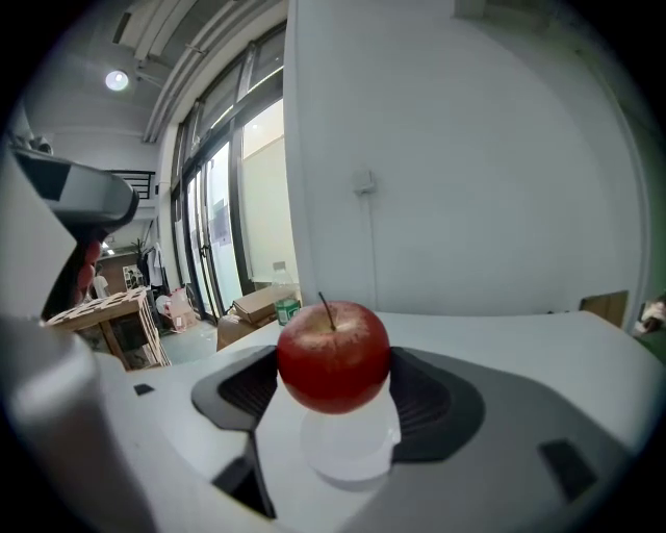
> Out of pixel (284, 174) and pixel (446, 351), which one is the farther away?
pixel (284, 174)
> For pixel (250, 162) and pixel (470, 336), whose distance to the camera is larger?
pixel (250, 162)
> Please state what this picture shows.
The picture shows a red apple between the dark jaws of a gripper, above a white surface in a bright indoor room.
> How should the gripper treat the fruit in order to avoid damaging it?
It should hold the fruit by its sides with gentle, even pressure so that the skin is not bruised.
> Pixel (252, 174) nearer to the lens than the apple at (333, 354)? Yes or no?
no
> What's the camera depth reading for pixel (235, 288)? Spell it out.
one thousand five hundred eighty-two millimetres
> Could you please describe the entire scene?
A wide-angle view shows a gripper with dark jaws on either side of a red apple, with a round white item beneath it on a white table. A plastic bottle and a cardboard box appear behind the apple, near a plain white wall. To the left, tall dark-framed windows and doors admit daylight, and a wooden table stands farther back in the room.
